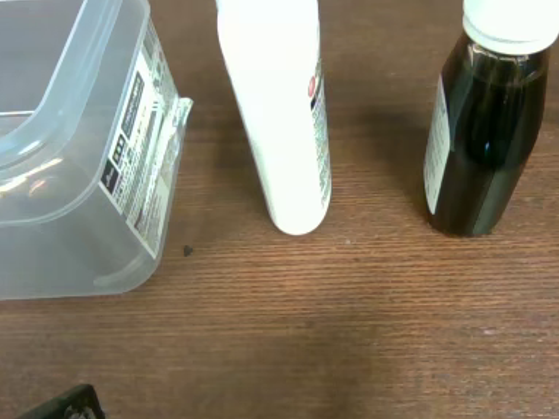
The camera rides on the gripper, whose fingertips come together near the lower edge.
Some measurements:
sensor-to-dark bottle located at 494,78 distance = 14.5 centimetres
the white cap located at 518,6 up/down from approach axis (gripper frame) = 7.5 centimetres up
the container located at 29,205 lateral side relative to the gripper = left
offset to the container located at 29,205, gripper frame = 8.6 centimetres left / 2.3 centimetres up / 5.4 centimetres forward
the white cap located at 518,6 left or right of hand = right
